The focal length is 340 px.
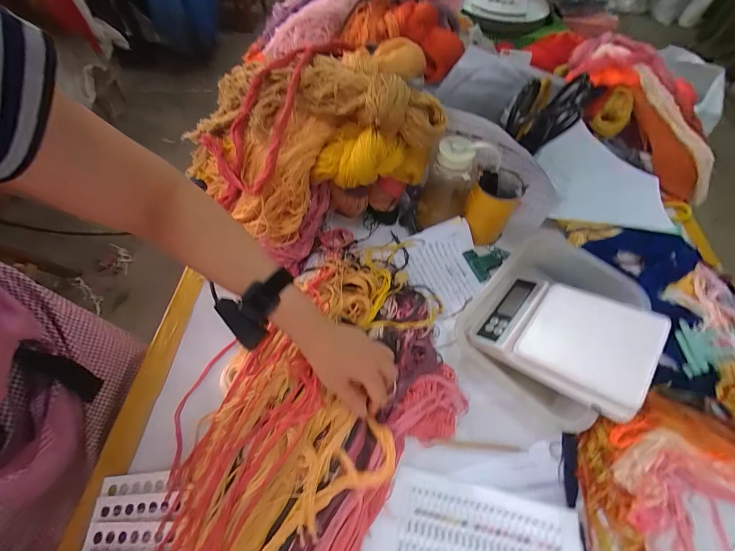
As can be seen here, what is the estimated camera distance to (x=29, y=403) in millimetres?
357

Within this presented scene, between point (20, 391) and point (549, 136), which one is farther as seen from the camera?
point (549, 136)

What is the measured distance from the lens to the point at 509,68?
0.50 meters

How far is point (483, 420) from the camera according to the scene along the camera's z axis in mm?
468

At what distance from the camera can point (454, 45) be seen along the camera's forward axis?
587 millimetres

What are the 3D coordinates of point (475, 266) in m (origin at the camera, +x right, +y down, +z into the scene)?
(0.192, -0.017, 0.600)

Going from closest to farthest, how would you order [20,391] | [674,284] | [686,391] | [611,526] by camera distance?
[20,391], [611,526], [686,391], [674,284]

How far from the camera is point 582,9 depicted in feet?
3.25

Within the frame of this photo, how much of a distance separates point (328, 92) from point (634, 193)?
65.1 cm

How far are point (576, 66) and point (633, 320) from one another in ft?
1.89

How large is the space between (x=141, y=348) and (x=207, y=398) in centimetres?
13.0

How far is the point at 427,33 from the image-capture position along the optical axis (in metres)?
0.55

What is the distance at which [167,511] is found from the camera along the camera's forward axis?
0.40 meters

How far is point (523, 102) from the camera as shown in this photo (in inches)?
21.09

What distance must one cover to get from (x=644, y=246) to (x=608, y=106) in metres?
0.29

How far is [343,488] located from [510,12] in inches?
41.53

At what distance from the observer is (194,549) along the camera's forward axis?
1.209ft

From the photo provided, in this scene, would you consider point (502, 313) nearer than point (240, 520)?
No

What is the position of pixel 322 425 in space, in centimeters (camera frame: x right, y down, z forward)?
(-5.7, 19.1, 42.9)

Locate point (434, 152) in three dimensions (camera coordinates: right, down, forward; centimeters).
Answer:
(10.3, -19.0, 51.9)

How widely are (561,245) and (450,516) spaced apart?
43.1cm

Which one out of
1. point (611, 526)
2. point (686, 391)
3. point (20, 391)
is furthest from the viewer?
point (686, 391)

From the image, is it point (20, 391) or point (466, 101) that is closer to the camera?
point (20, 391)
